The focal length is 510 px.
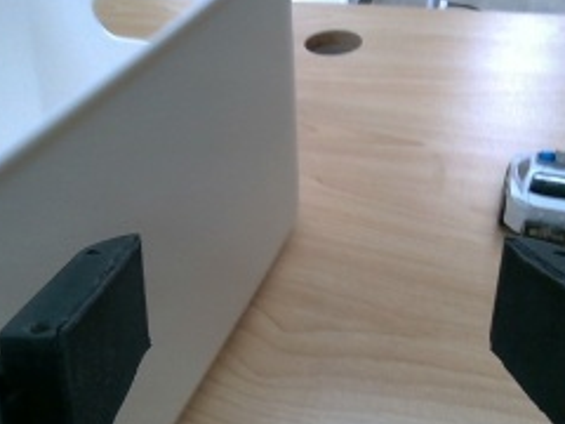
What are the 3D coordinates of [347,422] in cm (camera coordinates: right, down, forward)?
(2.6, 8.4, 20.1)

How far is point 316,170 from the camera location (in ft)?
1.054

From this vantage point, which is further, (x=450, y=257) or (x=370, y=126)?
(x=370, y=126)

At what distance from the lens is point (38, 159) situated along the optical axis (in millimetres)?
97

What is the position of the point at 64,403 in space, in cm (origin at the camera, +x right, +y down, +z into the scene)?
(-2.8, 2.5, 6.4)

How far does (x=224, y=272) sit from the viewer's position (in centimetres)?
21.0

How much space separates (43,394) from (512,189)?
0.244 meters

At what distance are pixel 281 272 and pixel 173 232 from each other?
0.104 meters

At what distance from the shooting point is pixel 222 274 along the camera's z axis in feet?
0.685

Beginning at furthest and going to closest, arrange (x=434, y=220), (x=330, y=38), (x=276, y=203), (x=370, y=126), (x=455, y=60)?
(x=330, y=38) → (x=455, y=60) → (x=370, y=126) → (x=434, y=220) → (x=276, y=203)

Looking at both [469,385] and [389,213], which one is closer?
[469,385]

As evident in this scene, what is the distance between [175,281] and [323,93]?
25.3 centimetres

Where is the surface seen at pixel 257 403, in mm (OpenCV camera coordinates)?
(-10, 80, 210)

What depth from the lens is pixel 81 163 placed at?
0.105 metres

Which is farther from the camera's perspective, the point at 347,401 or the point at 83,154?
the point at 347,401

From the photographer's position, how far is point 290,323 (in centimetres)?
23.8

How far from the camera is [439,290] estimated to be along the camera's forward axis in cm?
24.5

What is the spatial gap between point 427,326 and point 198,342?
0.339 feet

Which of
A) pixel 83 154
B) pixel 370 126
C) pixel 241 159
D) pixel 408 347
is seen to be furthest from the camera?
pixel 370 126

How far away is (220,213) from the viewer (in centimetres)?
19.5

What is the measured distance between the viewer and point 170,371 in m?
0.186

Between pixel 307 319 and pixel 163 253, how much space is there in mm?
97

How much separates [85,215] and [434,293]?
0.179 meters
